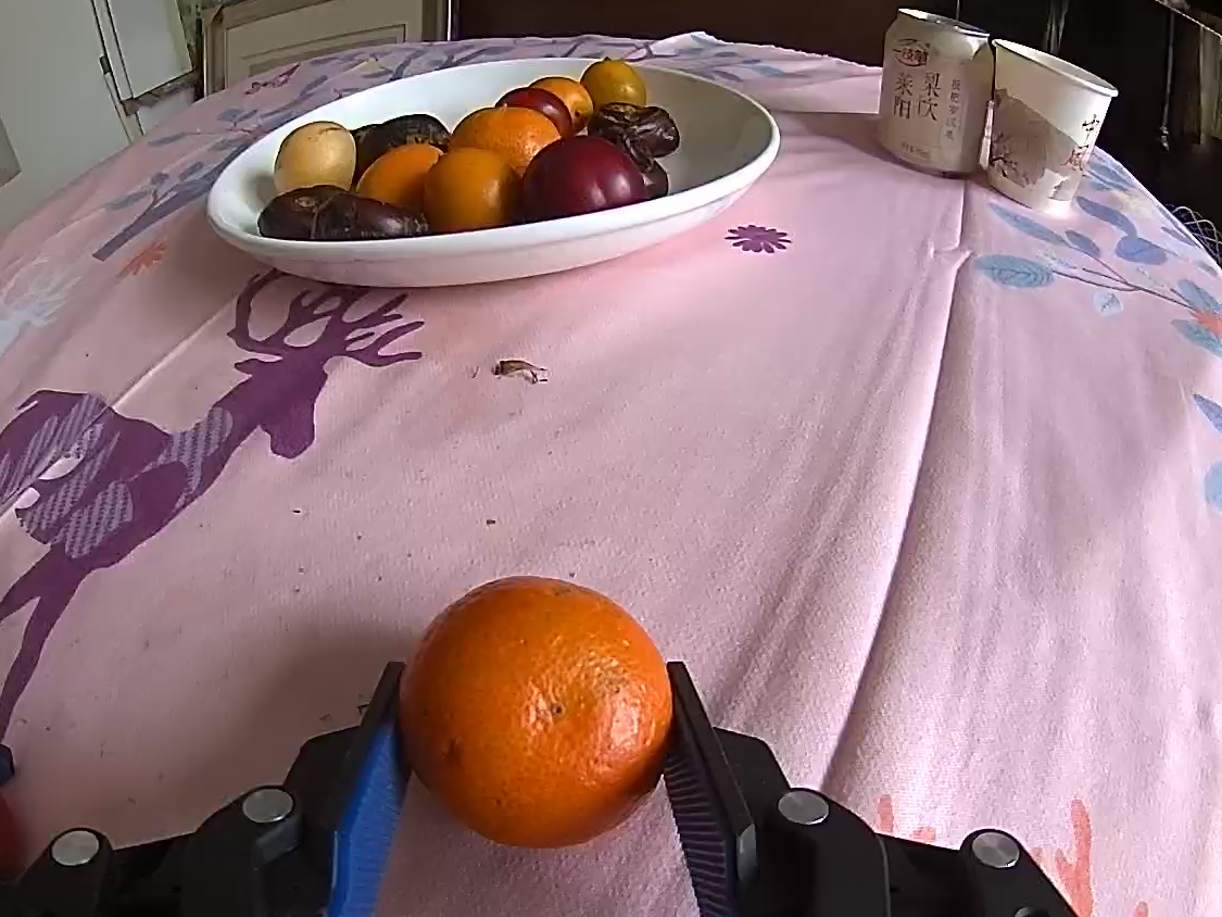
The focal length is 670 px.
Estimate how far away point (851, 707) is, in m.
0.12
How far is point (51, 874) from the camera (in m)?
0.06
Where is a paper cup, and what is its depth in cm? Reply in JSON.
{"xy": [1025, 170], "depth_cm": 24.8}
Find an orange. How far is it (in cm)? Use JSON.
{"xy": [537, 700], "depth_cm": 9.3}
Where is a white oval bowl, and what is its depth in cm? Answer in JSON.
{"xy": [730, 136], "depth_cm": 27.0}
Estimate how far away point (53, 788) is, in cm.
12.2
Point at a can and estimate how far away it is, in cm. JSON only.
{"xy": [935, 87], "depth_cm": 25.3}
